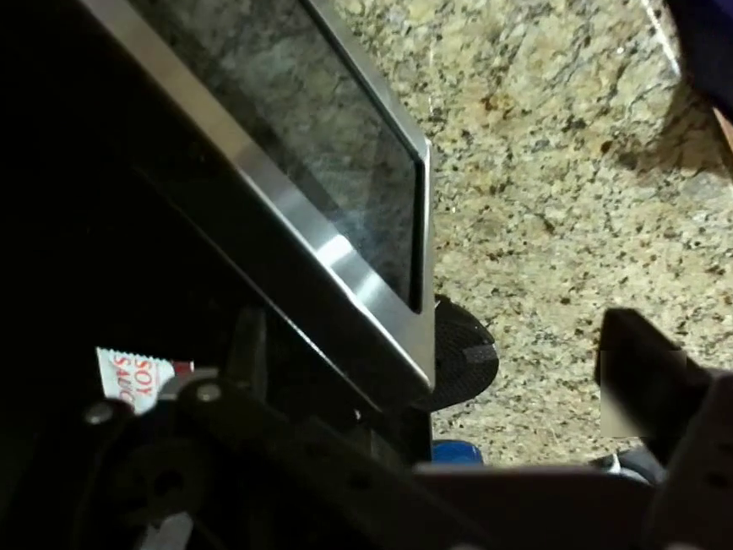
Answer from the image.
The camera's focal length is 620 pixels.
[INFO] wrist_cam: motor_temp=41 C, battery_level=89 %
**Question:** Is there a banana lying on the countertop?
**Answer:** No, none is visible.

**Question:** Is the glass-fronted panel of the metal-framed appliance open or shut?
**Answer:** It looks shut.

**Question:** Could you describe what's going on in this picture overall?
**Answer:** A speckled tan stone countertop holds a boxy appliance with a shiny metal frame and a dark glass front. A small white packet with red lettering lies in the dark area at the lower left. Dark parts of what looks like a gripper cross the bottom and right of the view.

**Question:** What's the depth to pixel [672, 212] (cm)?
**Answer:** 53.5

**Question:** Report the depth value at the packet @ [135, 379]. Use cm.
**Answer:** 27.5

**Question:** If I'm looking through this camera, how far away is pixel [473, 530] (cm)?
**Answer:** 7.5

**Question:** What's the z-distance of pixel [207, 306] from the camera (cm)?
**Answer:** 24.9

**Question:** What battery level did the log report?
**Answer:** 89 %

